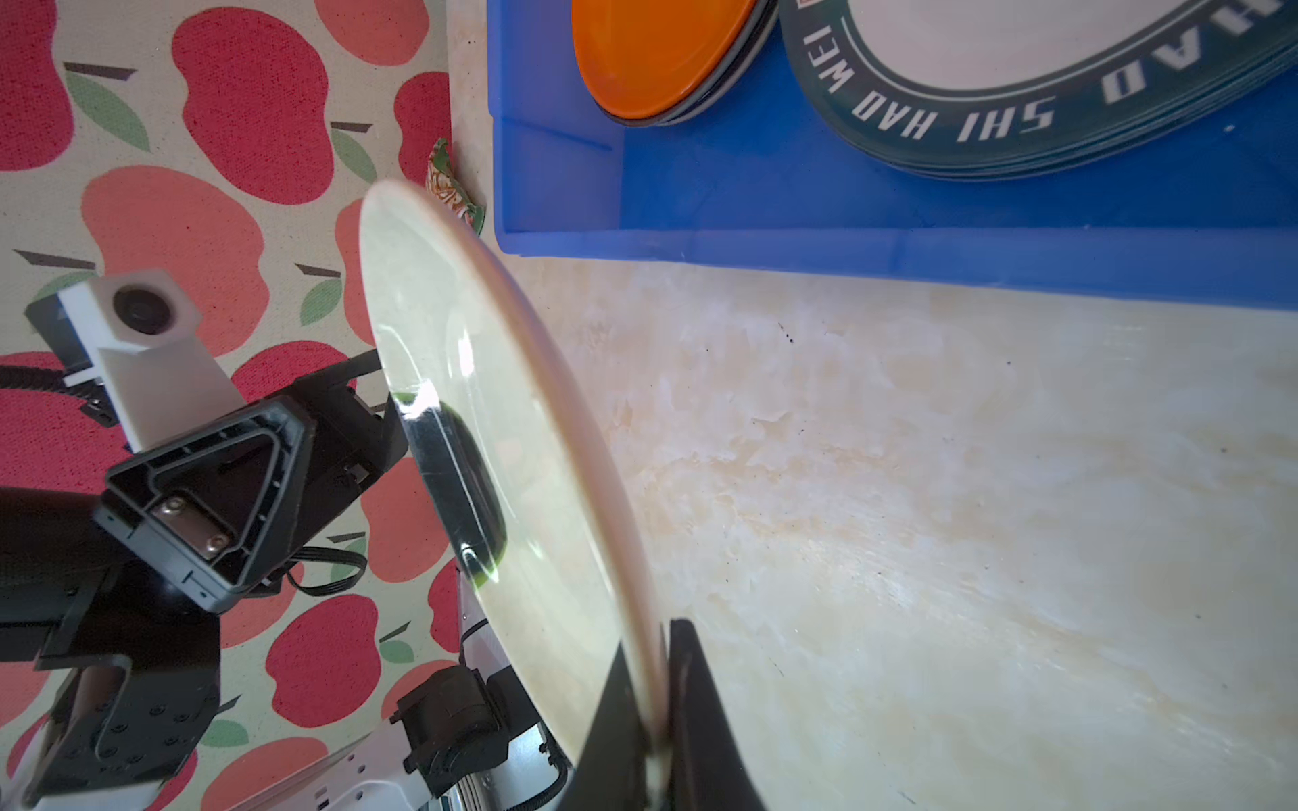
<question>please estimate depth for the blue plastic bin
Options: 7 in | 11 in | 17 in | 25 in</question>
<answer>11 in</answer>
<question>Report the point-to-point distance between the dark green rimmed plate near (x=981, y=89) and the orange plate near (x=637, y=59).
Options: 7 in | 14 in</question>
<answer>7 in</answer>
